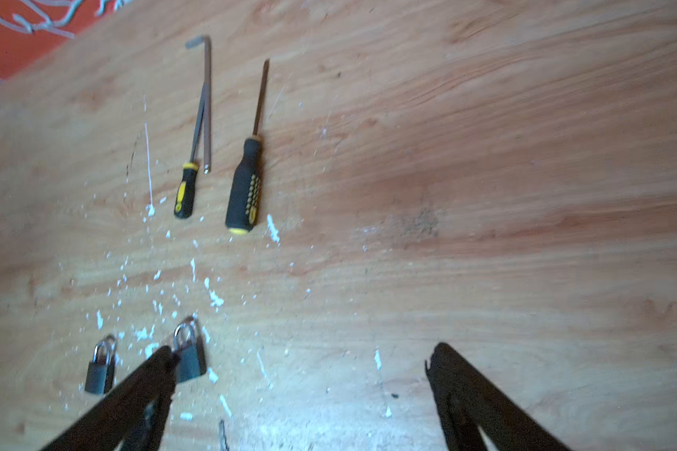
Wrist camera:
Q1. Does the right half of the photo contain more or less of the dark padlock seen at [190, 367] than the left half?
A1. less

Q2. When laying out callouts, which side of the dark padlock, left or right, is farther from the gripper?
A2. left

